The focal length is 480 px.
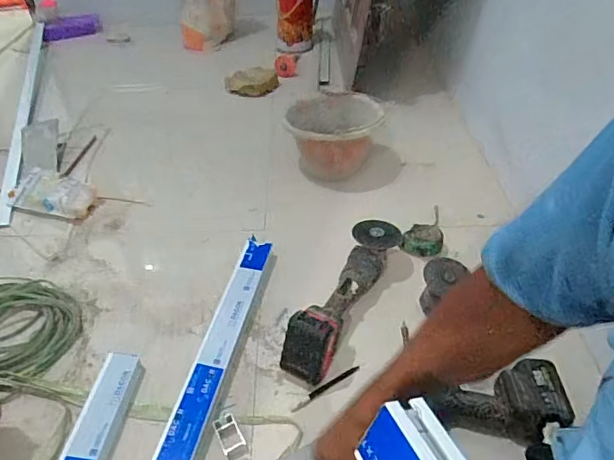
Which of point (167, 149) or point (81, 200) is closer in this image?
point (81, 200)

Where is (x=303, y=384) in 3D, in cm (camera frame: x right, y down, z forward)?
(-0.9, 27.4, 85.3)

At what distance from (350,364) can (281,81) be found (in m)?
1.175

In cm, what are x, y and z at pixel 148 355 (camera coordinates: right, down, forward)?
(-29.7, 23.3, 87.2)

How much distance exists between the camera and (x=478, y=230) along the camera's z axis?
1134 mm

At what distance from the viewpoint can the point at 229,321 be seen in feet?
2.991

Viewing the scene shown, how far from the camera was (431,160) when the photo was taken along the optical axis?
52.16 inches

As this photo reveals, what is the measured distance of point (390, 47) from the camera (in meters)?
1.447

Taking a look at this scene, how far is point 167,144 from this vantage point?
1.592 metres

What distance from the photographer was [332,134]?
1.182m

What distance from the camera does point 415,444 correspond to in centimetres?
32.3

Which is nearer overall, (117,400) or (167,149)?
(117,400)

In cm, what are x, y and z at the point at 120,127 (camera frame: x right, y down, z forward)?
(-61.8, -33.9, 154.8)

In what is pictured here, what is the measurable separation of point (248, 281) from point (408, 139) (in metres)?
0.585

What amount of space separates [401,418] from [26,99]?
232.1cm

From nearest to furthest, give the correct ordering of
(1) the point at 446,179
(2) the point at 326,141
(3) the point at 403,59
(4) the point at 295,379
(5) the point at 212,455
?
(5) the point at 212,455 < (4) the point at 295,379 < (2) the point at 326,141 < (1) the point at 446,179 < (3) the point at 403,59

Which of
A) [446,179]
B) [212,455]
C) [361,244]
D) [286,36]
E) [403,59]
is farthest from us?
[286,36]

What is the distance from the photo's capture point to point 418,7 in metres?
1.359

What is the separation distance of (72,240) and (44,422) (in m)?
0.441

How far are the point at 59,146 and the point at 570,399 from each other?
1426 mm

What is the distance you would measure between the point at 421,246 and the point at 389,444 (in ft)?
2.499

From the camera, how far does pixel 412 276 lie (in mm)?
1032

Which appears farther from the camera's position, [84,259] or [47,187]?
[47,187]
